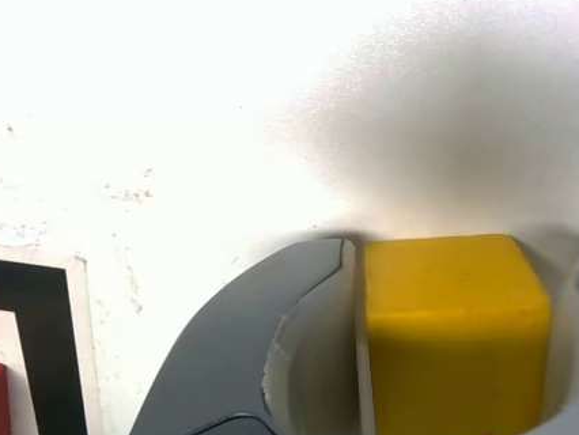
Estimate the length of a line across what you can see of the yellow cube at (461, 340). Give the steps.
Actual size ≈ 3.7 cm
Opposite edges: (369, 346), (548, 336)
Size in pixels = √((548 - 369)² + (346 - 336)²) = 179 px
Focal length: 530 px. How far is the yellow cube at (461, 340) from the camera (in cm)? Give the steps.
Depth = focal length · actual size / size in pixels = 530 · 3.7 / 179 = 11.0 cm
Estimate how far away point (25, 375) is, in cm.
17.9
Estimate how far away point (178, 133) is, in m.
0.14
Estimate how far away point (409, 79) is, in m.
0.13
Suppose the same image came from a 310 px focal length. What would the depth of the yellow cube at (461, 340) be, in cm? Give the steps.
Depth = focal length · actual size / size in pixels = 310 · 3.7 / 179 = 6.4 cm
